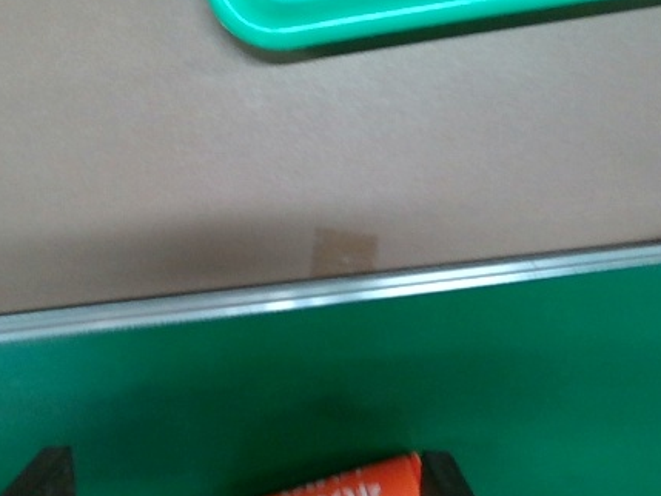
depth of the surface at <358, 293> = 8 inches
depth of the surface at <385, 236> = 11 inches
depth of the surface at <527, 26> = 10 inches
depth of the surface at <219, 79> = 10 inches
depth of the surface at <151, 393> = 8 inches
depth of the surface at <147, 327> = 8 inches
